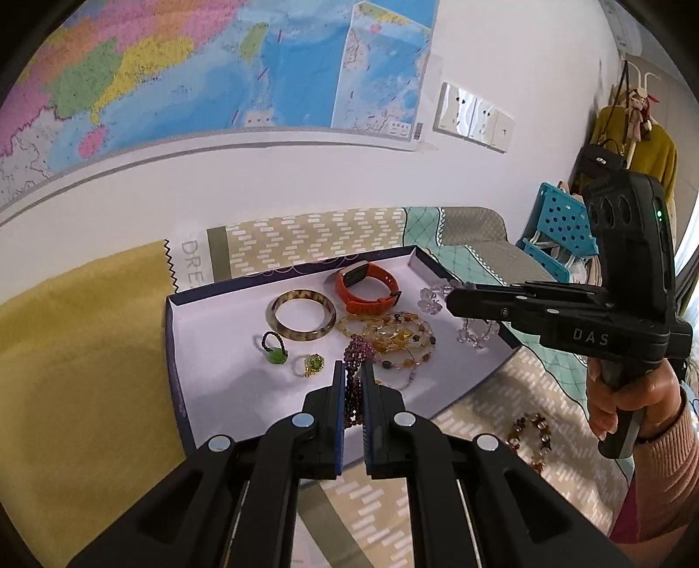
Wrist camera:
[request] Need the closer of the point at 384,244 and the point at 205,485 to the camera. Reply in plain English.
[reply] That would be the point at 205,485.
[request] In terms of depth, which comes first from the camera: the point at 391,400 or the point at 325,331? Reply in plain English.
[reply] That would be the point at 391,400.
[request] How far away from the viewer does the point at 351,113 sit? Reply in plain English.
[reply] The depth is 274 mm.
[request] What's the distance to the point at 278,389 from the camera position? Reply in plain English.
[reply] Depth: 193 mm.
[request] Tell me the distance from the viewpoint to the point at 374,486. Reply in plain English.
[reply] That's 151 mm.
